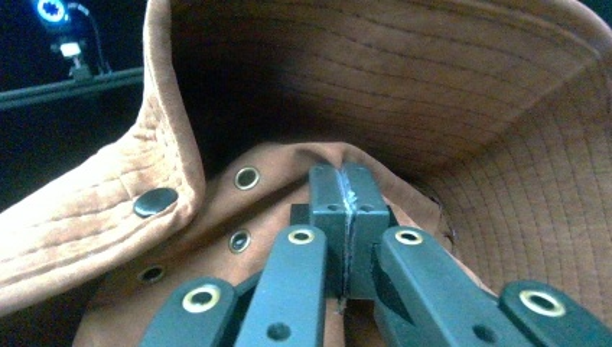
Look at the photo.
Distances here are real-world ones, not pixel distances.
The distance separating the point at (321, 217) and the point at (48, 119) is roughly 116.2 cm.
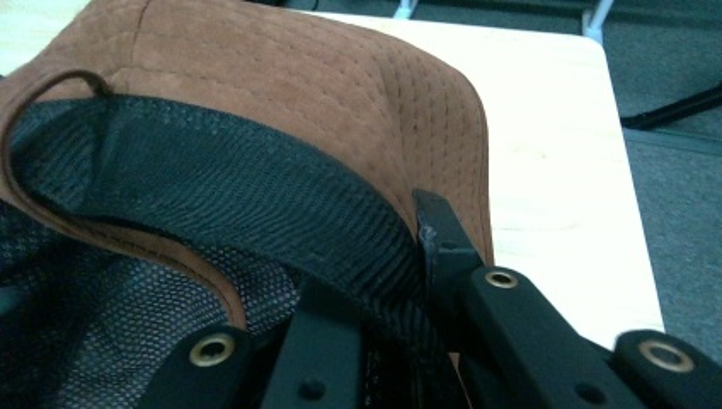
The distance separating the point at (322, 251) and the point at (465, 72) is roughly 33.8 cm.
